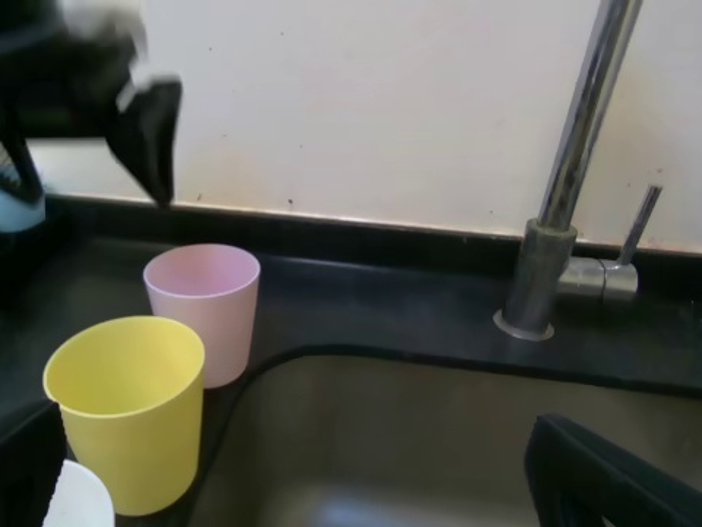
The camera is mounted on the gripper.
Suppose a calibration error shifted a marker from the pink cup at (201, 277) to the faucet at (552, 271). In which direction is the shift, right or left? Answer in JSON.
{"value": "right"}
Suppose the picture is reflected across a vertical line. Would the yellow cup at (122, 375) then sit to the right or left of the faucet at (552, 271)? Answer in JSON.
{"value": "right"}
From the camera's view, to sweep the pink cup at (201, 277) away from the gripper, do you sweep to the left? Answer in JSON.
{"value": "yes"}
If this image were projected onto a see-through screen, is the yellow cup at (122, 375) on the right or left for viewers behind the screen? Answer in JSON.
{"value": "right"}
